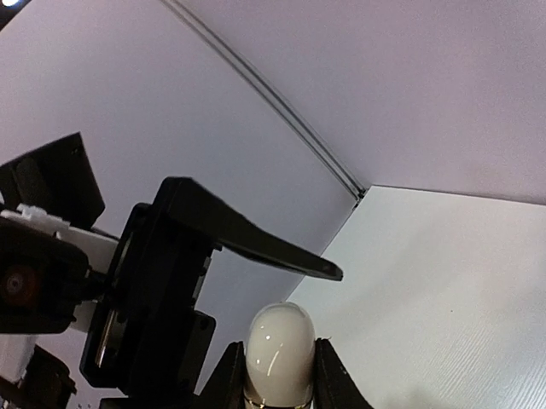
### At what distance from the camera does the spot at pixel (241,125) appear?
A) 222 mm B) 373 mm C) 627 mm D) 132 mm
C) 627 mm

### At what distance from the camera does the spot at pixel (378,110) appear?
A) 454 mm B) 234 mm
A) 454 mm

### At what distance from the camera does the spot at pixel (487,369) appear?
A) 141 mm B) 721 mm C) 243 mm D) 419 mm
C) 243 mm

### At what distance from the camera does the spot at pixel (179,17) appear?
A) 253 mm B) 531 mm
B) 531 mm

### At what distance from the camera does the spot at pixel (505,121) appear?
A) 1122 mm B) 2252 mm C) 559 mm D) 279 mm
D) 279 mm

### At what distance from the camera does the spot at pixel (190,112) appear?
A) 860 mm B) 581 mm C) 392 mm
B) 581 mm

### Measure the spot at pixel (505,121) to the spot at pixel (487,369), straight line.
A) 307 mm B) 174 mm
A) 307 mm

### distance from camera to the spot at pixel (411,66)?
A) 181 mm B) 326 mm
B) 326 mm

